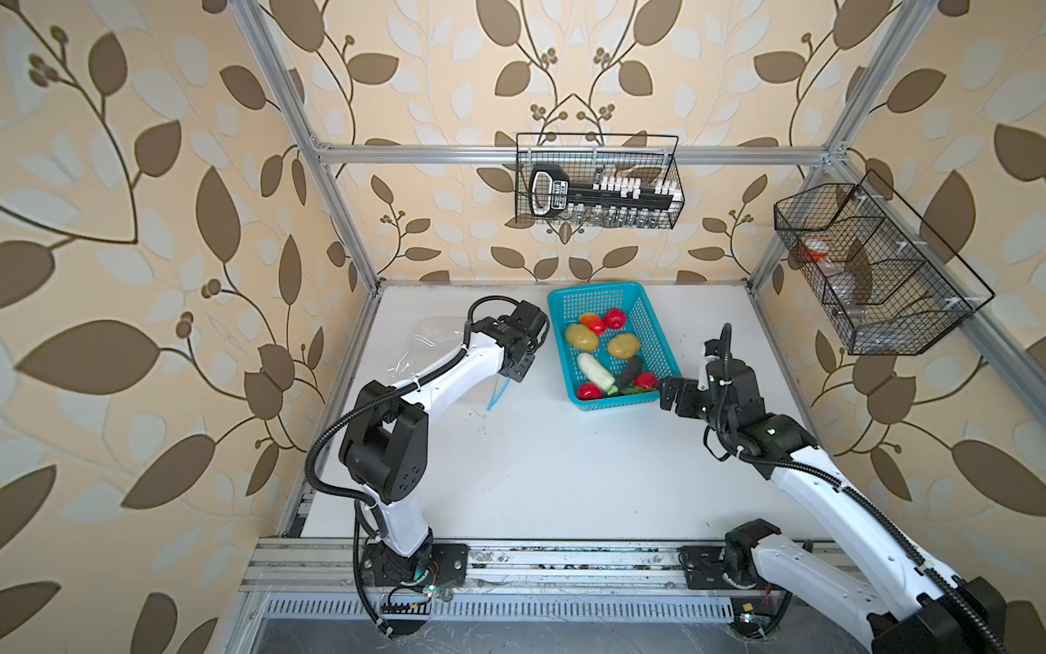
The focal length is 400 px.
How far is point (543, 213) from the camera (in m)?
0.884
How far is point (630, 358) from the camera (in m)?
1.030
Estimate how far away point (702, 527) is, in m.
0.803
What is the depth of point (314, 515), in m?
0.823
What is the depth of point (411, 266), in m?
1.215
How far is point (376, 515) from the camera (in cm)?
54.0
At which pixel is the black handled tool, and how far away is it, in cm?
(551, 191), 84.7 cm
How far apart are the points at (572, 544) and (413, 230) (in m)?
0.871
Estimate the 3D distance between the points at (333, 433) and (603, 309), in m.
0.811
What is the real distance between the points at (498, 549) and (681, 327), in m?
0.723
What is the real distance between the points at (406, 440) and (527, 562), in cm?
46.2
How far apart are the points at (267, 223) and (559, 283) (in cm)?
76.5
